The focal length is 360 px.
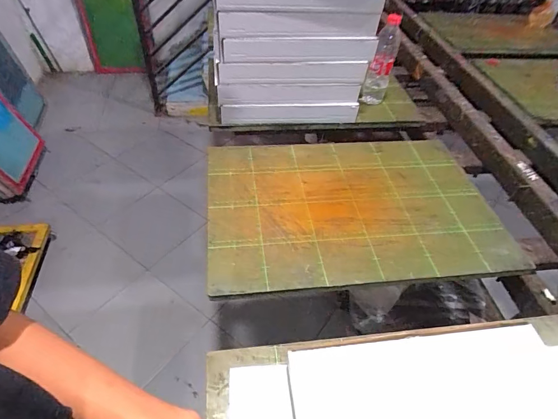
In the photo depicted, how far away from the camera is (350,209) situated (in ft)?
2.36

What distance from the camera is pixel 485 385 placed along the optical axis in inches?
18.27

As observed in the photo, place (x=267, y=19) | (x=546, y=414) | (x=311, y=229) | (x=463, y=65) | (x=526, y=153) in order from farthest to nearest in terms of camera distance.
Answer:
(x=463, y=65), (x=526, y=153), (x=267, y=19), (x=311, y=229), (x=546, y=414)

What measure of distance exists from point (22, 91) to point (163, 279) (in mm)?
1734

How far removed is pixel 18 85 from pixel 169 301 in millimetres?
1857

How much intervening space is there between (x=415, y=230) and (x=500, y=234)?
15.9 centimetres

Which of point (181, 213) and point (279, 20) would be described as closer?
point (279, 20)

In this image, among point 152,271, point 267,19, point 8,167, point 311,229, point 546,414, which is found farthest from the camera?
point 8,167

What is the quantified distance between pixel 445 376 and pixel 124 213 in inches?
70.84

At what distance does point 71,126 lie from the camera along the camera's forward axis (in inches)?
93.90

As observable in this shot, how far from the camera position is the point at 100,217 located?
6.151 ft

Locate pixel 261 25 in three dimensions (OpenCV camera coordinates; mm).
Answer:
(-37, -388, 749)

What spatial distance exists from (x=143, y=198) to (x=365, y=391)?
1785mm

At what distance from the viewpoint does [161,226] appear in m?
1.85

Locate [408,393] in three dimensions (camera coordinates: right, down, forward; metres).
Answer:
(0.169, 0.240, 0.462)

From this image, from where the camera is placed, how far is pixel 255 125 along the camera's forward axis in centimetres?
90.2

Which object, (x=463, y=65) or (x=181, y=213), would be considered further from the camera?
(x=181, y=213)

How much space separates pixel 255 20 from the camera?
2.411ft

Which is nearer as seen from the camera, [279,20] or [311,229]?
[311,229]

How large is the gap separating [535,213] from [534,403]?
0.39 m

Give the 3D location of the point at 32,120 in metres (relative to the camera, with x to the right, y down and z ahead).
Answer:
(-1.629, -0.586, 2.344)

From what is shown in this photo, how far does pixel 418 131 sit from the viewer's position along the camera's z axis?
0.99m

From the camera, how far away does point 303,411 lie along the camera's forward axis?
18.06 inches
